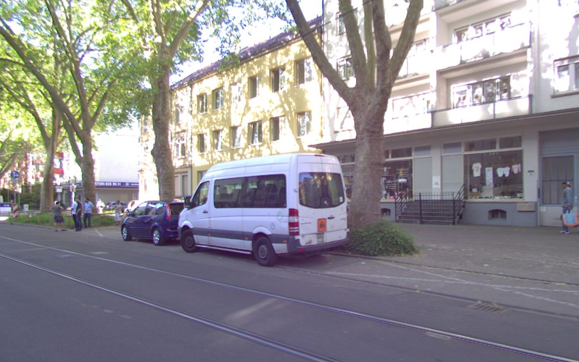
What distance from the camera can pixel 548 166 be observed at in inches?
645

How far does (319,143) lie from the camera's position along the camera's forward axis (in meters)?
25.8

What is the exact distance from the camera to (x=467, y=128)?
17.3 meters

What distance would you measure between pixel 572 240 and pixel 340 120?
15163 mm

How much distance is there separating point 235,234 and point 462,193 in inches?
532

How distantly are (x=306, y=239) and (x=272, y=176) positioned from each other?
64.2 inches

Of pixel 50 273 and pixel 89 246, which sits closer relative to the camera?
pixel 50 273

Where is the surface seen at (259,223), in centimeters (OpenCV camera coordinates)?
(-69, 98, 913)

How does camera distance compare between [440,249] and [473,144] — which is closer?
[440,249]

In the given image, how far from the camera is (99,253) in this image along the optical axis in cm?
1252

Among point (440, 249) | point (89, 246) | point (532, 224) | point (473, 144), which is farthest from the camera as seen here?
point (473, 144)

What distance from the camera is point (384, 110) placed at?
1039cm

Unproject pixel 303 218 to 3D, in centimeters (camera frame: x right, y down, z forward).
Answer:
(32, 79, 844)

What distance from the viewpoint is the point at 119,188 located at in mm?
57135

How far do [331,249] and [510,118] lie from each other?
12.8 m

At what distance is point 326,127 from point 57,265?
61.2 feet

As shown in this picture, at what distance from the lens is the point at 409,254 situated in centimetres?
986

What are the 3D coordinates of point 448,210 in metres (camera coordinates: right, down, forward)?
(7.85, 1.43, 18.67)

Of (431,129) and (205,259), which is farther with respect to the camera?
(431,129)

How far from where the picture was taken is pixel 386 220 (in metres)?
11.2

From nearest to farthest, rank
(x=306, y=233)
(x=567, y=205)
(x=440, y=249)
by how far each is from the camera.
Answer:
1. (x=306, y=233)
2. (x=440, y=249)
3. (x=567, y=205)

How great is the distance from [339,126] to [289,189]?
56.6 feet

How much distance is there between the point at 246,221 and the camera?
9.54 metres
